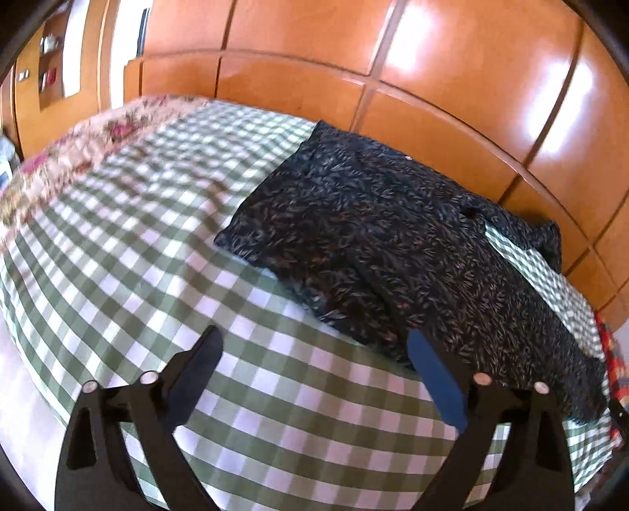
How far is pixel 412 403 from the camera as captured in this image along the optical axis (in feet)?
0.466

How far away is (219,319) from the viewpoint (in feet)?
0.506

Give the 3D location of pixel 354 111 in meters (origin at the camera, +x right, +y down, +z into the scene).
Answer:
(0.090, -0.333, 0.450)

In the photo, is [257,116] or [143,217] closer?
[143,217]

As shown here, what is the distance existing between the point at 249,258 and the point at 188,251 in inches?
2.04

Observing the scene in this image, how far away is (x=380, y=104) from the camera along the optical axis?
1.378ft

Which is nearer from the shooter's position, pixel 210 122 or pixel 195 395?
pixel 195 395

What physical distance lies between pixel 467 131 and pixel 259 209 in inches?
18.68

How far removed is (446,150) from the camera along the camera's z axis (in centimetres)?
42.9

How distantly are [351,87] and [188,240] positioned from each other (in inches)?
18.24

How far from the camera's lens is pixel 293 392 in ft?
0.445

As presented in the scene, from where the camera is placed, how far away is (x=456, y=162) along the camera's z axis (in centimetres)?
43.6

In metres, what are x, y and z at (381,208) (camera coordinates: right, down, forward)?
(0.084, -0.069, 0.288)

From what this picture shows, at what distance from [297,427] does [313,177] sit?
0.879 feet

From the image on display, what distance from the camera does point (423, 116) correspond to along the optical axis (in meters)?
0.402

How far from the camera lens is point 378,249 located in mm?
231

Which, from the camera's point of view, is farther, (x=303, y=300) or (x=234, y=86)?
(x=234, y=86)

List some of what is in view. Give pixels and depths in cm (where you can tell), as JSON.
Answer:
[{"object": "green-and-white checked bedspread", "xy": [149, 252], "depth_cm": 16.8}, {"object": "floral blanket", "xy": [91, 138]}]
